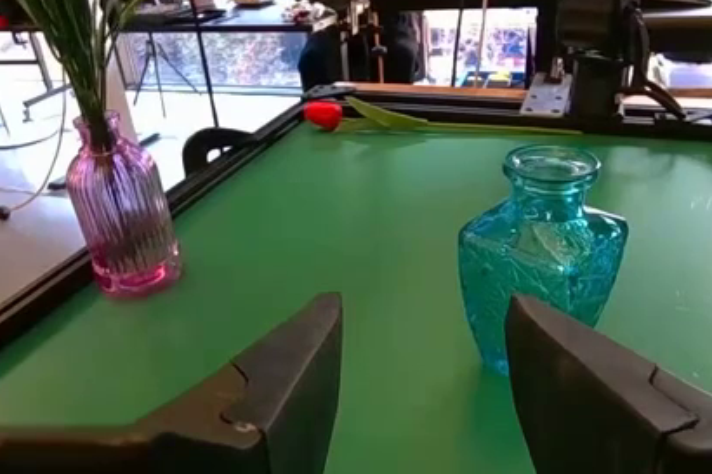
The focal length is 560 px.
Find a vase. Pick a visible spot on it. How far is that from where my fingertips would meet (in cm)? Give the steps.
Where the fingertips would meet: pixel (426, 321), depth ≈ 11.0 cm
Vase: pixel (540, 245), depth ≈ 27.4 cm
Ahead = object depth - fingertip depth = 27.4 - 11.0 = 16.4 cm
Right of the fingertips ≈ 7.1 cm
Down from the fingertips ≈ -0.8 cm
Distance = sqrt(ahead^2 + right^2 + down^2) = sqrt(16.4^2 + 7.1^2 + (-0.8)^2) = 17.9 cm
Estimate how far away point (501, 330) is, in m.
0.30
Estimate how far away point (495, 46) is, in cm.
276.0
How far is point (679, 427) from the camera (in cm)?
5.9
